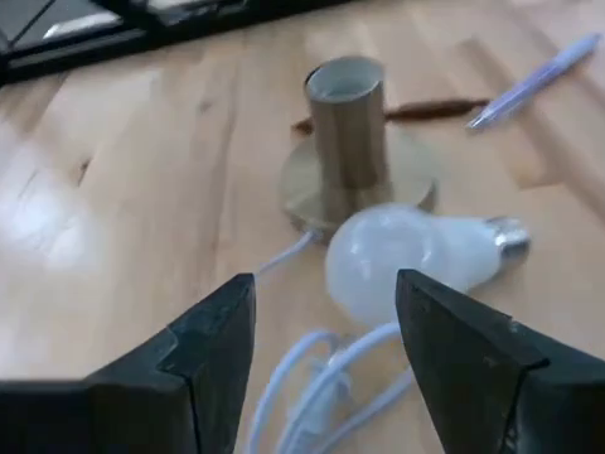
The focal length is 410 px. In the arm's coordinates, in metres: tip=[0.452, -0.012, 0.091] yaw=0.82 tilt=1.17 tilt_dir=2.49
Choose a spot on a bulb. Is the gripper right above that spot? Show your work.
Bulb: at (473, 237)
Spot straight below the gripper: (363, 419)
Gap right in the image ~ 0.060 m
Gap up in the image ~ 0.065 m
Image right, in the arm's axes = (cos(yaw), sin(yaw)) = (cos(0.82), sin(0.82)) = (0.682, 0.731)
Image up, in the arm's axes = (-sin(yaw), cos(yaw)) = (-0.731, 0.682)
Move = gap right * image right + gap up * image up = 0.060 * (0.682, 0.731) + 0.065 * (-0.731, 0.682) = (-0.007, 0.088) m
New position = tip + move = (0.452, -0.012) + (-0.007, 0.088) = (0.445, 0.076) m
Length of the move = sqrt((-0.007)**2 + 0.088**2) = 0.088 m
Lined up (within 0.02 m)? 0.088 >= 0.02, so no
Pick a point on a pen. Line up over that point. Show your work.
Pen: at (501, 107)
Spot straight below the gripper: (363, 419)
Gap right in the image ~ 0.122 m
Gap up in the image ~ 0.202 m
Image right, in the arm's axes = (cos(yaw), sin(yaw)) = (cos(0.82), sin(0.82)) = (0.682, 0.731)
Image up, in the arm's axes = (-sin(yaw), cos(yaw)) = (-0.731, 0.682)
Move = gap right * image right + gap up * image up = 0.122 * (0.682, 0.731) + 0.202 * (-0.731, 0.682) = (-0.064, 0.227) m
New position = tip + move = (0.452, -0.012) + (-0.064, 0.227) = (0.388, 0.215) m
Length of the move = sqrt((-0.064)**2 + 0.227**2) = 0.236 m
Already lined up (within 0.02 m)? 0.236 >= 0.02, so no
